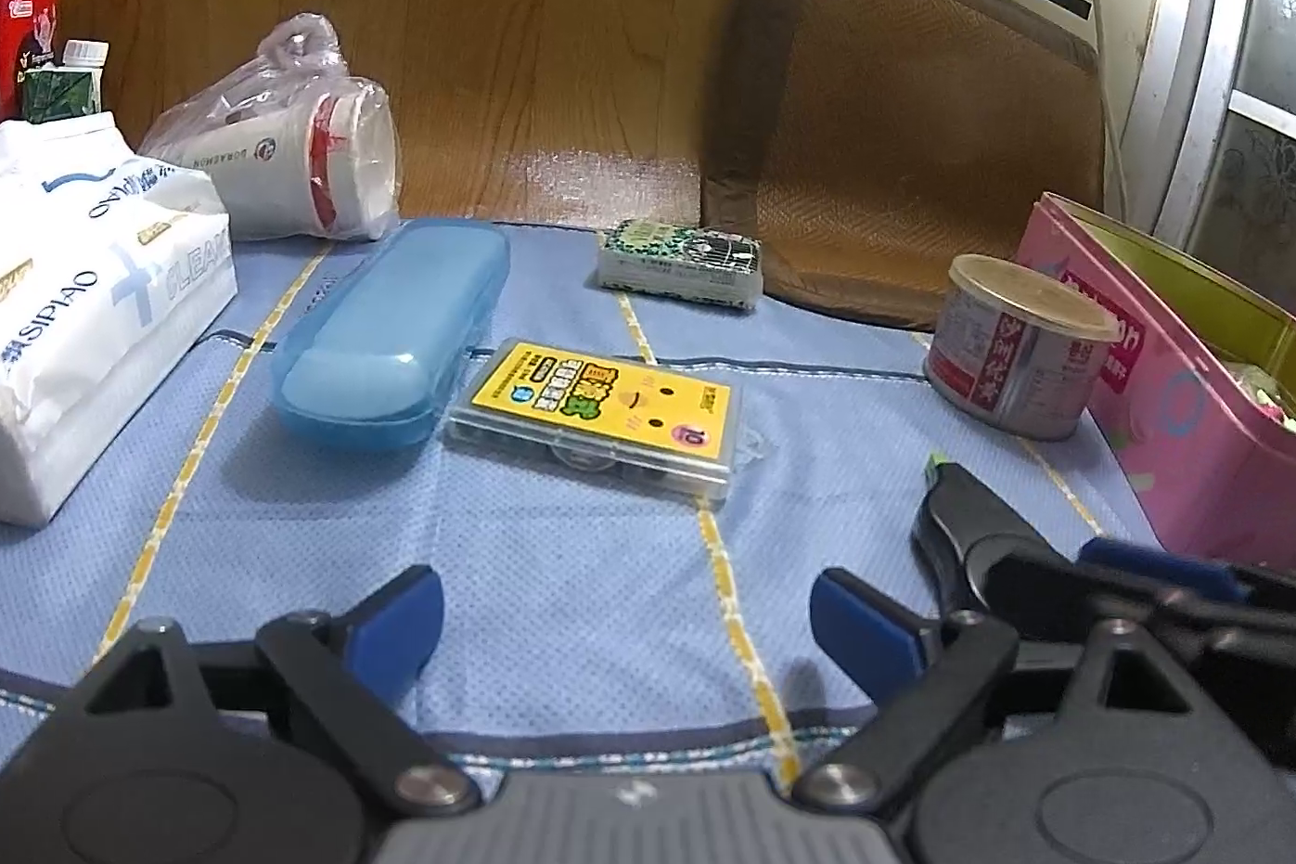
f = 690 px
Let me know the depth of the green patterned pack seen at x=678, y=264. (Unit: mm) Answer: 304 mm
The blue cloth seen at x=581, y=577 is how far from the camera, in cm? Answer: 16.2 cm
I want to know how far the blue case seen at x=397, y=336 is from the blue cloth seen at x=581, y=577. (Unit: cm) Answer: 8.6 cm
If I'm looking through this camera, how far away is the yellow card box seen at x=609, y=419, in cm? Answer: 20.2 cm
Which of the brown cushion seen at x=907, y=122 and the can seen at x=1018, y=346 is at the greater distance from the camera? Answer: the brown cushion
